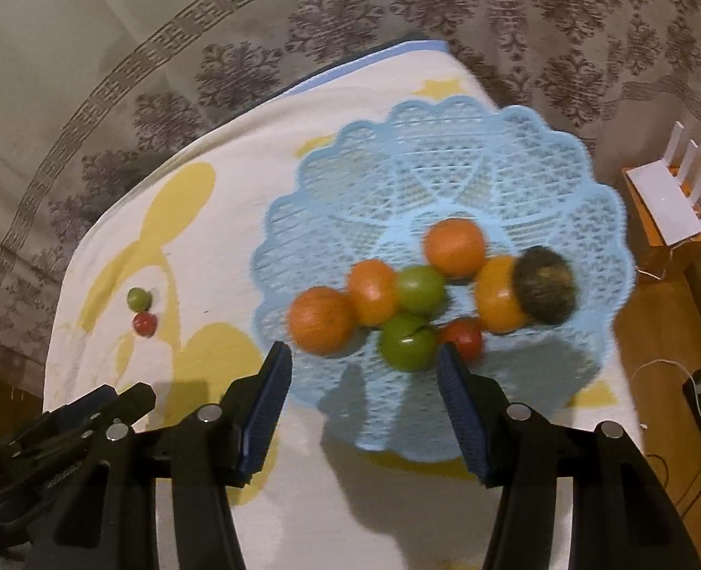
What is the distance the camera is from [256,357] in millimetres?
246

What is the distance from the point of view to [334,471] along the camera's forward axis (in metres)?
0.187

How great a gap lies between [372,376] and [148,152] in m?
0.546

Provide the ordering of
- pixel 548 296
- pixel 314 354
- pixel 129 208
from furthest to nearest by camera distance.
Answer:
1. pixel 129 208
2. pixel 314 354
3. pixel 548 296

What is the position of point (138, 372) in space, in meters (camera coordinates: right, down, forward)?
(-0.237, 0.101, 0.306)

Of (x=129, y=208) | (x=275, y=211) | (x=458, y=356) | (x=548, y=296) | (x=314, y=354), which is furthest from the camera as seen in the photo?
(x=129, y=208)

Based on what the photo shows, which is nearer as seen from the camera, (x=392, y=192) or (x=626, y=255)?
(x=626, y=255)

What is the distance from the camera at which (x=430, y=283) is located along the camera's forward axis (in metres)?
0.173

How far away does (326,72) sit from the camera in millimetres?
375

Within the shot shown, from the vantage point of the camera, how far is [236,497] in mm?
209

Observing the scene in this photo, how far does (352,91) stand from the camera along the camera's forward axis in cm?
30.4

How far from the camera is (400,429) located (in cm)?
14.5

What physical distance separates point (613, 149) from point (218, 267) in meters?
0.816

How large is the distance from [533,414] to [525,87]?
0.431 m

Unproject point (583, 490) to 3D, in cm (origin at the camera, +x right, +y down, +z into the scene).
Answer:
(5.6, 5.2, 5.4)

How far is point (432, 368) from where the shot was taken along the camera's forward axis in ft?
0.599

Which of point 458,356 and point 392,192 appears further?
point 392,192

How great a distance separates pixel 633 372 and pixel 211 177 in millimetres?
1017

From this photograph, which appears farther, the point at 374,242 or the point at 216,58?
the point at 216,58

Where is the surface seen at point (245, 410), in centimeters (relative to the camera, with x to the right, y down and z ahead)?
(-2.9, 3.5, 8.4)

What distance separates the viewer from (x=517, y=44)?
10.91 inches

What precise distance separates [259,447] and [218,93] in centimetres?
50.0

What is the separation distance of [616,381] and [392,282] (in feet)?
0.490
